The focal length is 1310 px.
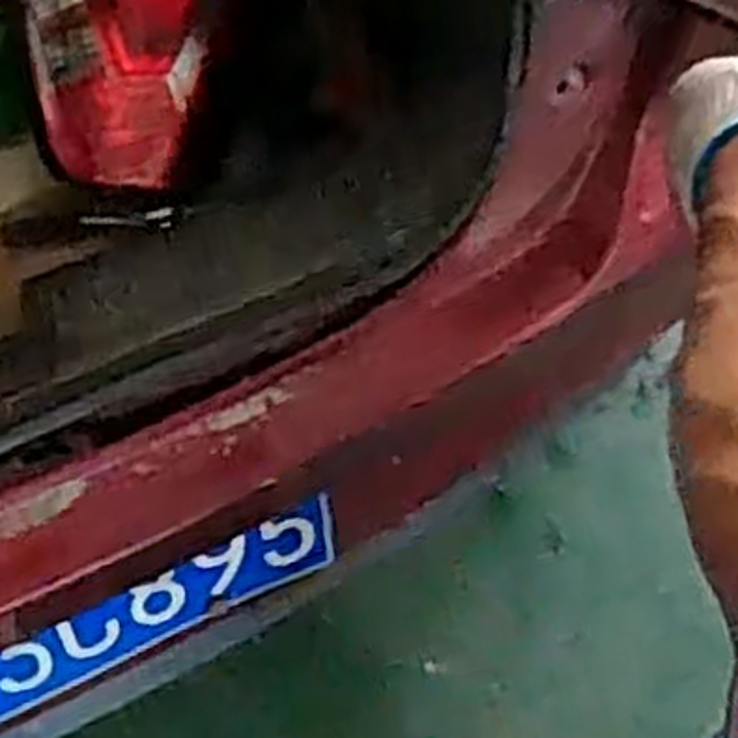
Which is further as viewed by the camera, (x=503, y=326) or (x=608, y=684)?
(x=608, y=684)

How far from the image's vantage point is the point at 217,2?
1.145m

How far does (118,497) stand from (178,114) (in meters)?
0.341

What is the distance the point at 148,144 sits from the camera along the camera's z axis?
1.025 meters

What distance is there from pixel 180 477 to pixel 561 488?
0.817 metres

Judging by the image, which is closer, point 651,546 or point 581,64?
point 581,64

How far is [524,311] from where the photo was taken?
3.077 ft

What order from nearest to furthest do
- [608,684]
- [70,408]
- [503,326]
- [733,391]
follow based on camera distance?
1. [733,391]
2. [70,408]
3. [503,326]
4. [608,684]

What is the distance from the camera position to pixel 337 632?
153.2 centimetres

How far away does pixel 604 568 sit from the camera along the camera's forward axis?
1.516 m

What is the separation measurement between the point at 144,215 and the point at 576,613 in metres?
0.717

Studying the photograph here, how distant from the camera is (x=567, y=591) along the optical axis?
4.950ft

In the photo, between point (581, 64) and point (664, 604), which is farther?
point (664, 604)

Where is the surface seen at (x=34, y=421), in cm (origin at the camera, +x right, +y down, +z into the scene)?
(-21.3, 3.3, 82.9)

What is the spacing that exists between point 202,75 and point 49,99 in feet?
0.403

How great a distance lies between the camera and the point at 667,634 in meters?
1.420

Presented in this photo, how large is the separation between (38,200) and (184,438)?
1.125 ft

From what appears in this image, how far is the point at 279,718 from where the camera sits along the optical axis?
1456 mm

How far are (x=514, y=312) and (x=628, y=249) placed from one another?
9.3 centimetres

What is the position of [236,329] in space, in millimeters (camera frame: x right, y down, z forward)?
(-88, -25, 870)

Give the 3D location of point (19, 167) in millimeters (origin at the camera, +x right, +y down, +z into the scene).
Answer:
(-296, -170, 1123)

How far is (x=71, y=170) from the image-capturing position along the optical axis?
40.06 inches

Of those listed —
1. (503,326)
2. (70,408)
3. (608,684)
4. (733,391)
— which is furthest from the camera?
(608,684)
